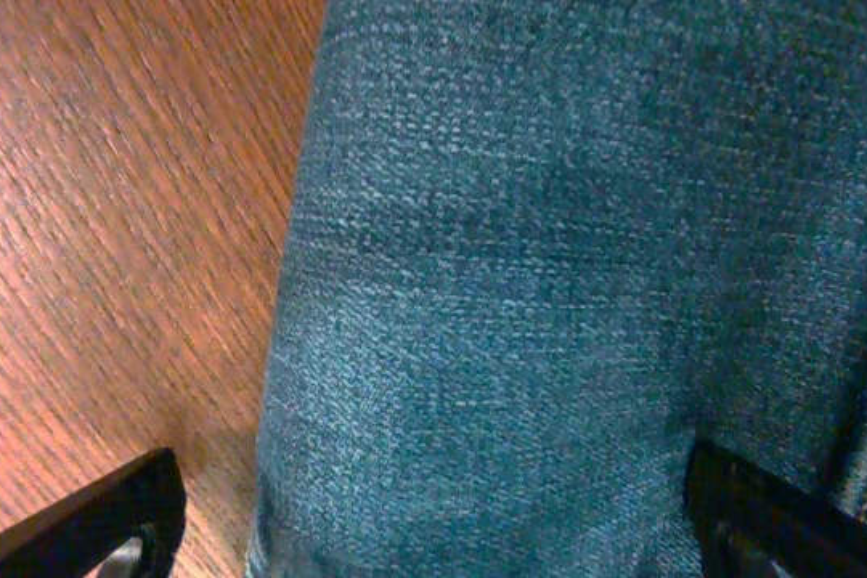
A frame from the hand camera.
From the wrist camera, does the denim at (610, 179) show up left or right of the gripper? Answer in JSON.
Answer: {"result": "right"}
